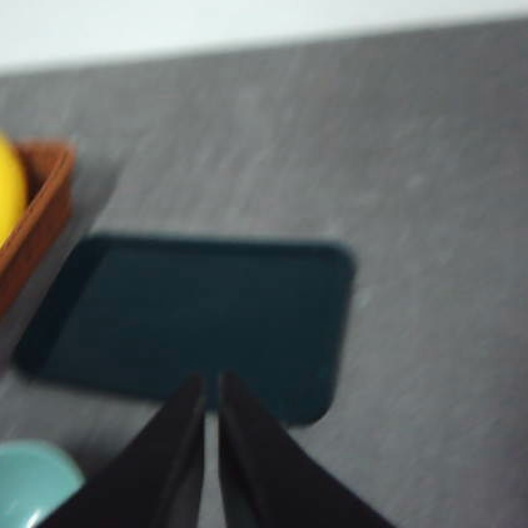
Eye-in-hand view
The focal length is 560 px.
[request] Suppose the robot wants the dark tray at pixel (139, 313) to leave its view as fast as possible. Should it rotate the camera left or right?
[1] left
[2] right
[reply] [2] right
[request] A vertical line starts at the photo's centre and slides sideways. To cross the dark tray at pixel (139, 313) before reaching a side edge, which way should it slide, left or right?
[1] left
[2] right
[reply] [1] left
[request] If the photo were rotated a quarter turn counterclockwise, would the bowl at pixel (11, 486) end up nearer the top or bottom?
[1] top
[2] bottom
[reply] [2] bottom
